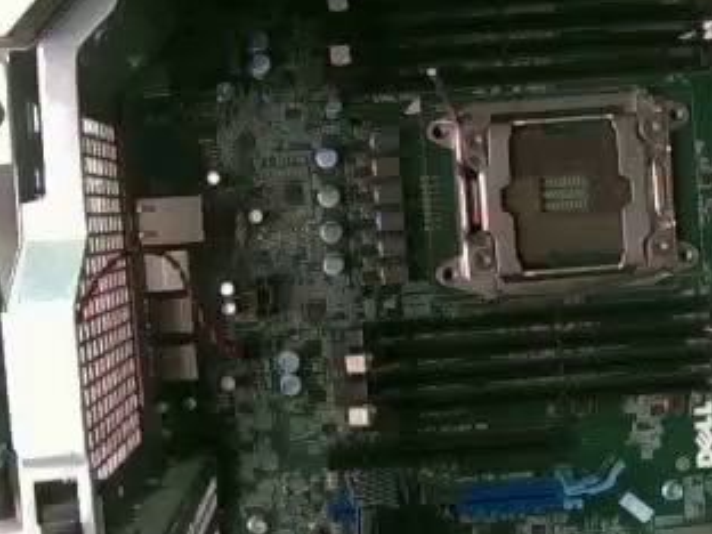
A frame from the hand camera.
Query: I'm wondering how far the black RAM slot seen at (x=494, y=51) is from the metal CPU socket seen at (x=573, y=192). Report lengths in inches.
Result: 2.5
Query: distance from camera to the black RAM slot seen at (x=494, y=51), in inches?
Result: 13.9
